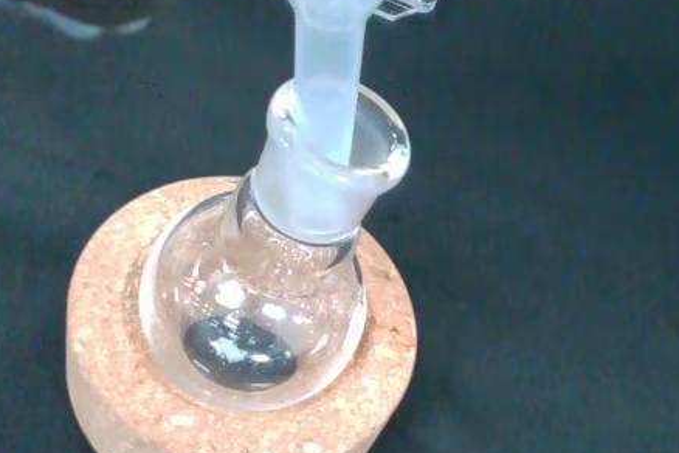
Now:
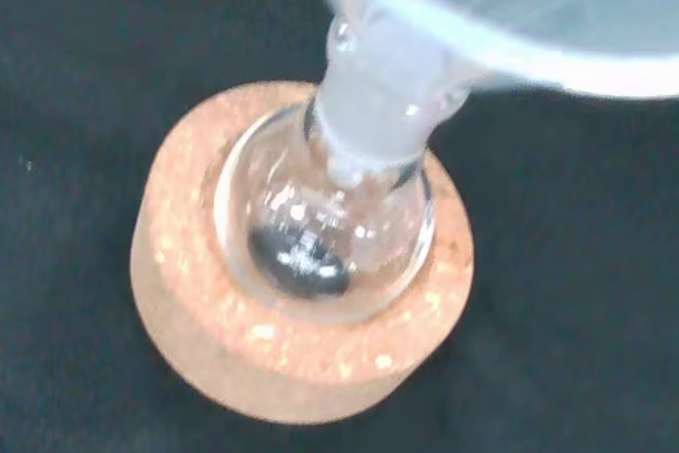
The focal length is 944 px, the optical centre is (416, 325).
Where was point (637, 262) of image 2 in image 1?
[612, 345]
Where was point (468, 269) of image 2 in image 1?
[411, 353]
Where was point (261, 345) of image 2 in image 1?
[178, 433]
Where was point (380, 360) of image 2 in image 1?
[309, 447]
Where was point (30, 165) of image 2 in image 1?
out of view
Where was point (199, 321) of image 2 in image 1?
[115, 410]
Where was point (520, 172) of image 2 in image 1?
[486, 257]
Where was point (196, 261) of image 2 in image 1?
[116, 349]
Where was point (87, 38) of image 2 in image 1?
[44, 140]
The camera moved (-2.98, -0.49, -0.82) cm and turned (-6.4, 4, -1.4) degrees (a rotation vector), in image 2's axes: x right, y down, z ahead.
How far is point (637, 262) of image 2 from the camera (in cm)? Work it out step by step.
Match in image 1: (612, 345)
Lens distortion: small
Without the rotation = (612, 345) rotated by (6.4, -4, 1.4) degrees = (545, 244)
Shift in x = 545 - 637 = -92 px
Pixels from centre = 545 - 416 = 129 px
Depth = (focal length * move right - pixels from centre * move ahead) / shift = (944 * (-2.98) - 129 * (-0.82)) / (-92) = (-2813.12 - (-105.78)) / (-92) = -2707.34 / (-92) = 29.4 cm
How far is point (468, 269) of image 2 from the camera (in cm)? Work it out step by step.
Match in image 1: (411, 353)
Lens distortion: small
Without the rotation = (411, 353) rotated by (6.4, -4, 1.4) degrees = (345, 246)
Shift in x = 345 - 468 = -123 px
Pixels from centre = 345 - 416 = -71 px
Depth = (focal length * move right - pixels from centre * move ahead) / shift = (944 * (-2.98) - (-71) * (-0.82)) / (-123) = (-2813.12 - 58.22) / (-123) = -2871.34 / (-123) = 23.3 cm
